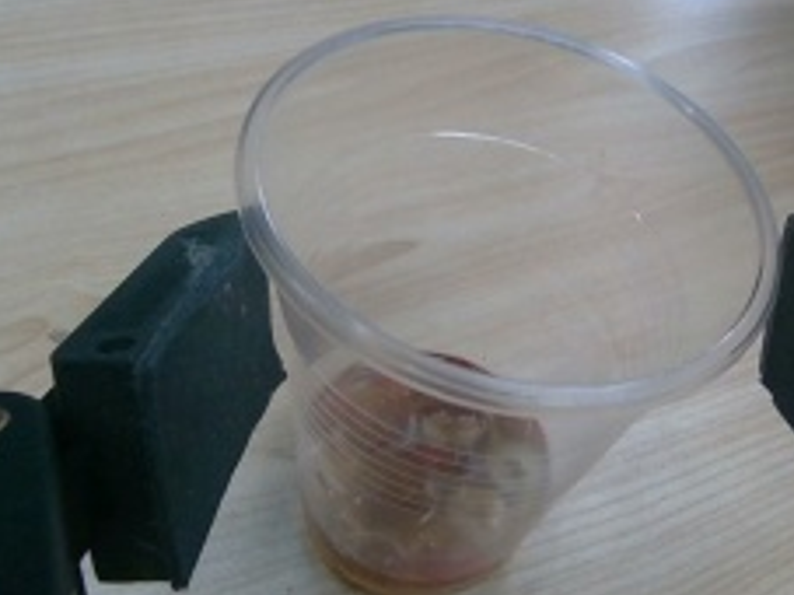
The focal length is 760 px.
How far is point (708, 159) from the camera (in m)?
0.116
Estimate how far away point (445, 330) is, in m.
0.189
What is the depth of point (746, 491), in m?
0.177
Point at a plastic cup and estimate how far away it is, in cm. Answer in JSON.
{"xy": [515, 358], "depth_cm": 18.6}
